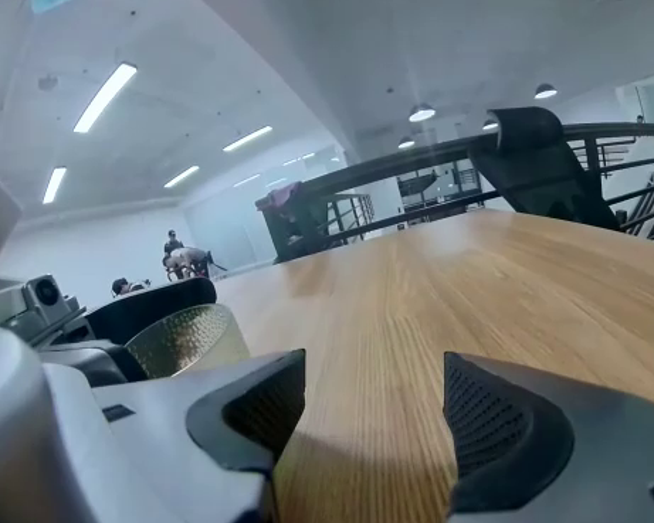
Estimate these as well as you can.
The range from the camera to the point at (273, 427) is 0.071 meters.
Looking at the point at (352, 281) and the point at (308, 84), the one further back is the point at (308, 84).
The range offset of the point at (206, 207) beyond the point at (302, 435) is 5.910 meters.
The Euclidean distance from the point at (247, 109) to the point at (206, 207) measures 3.190 meters.
